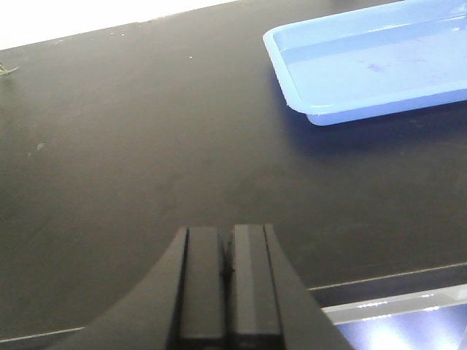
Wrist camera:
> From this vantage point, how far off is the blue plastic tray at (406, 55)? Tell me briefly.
Depth: 17.9 inches.
